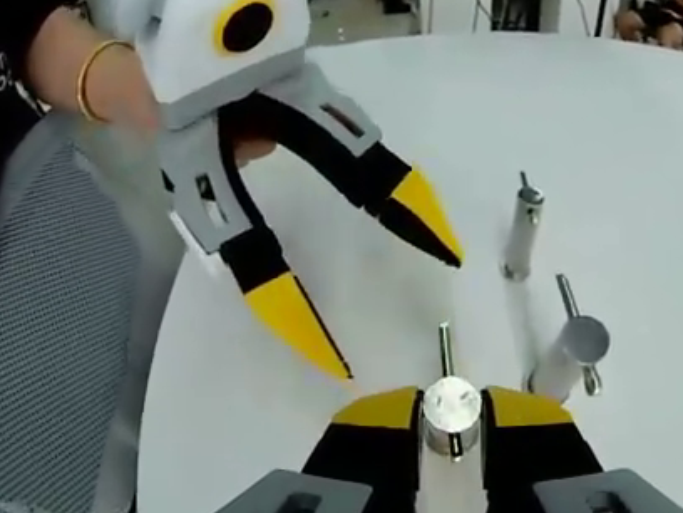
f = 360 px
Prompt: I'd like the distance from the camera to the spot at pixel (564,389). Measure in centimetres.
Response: 11.9 cm

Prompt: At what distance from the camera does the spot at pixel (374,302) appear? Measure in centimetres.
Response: 20.7 cm

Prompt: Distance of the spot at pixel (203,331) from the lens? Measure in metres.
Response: 0.225 m

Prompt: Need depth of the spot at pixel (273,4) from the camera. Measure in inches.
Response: 4.2 in

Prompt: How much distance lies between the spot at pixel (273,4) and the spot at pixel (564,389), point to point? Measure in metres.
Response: 0.193 m

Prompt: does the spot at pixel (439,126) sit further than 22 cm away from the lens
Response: yes

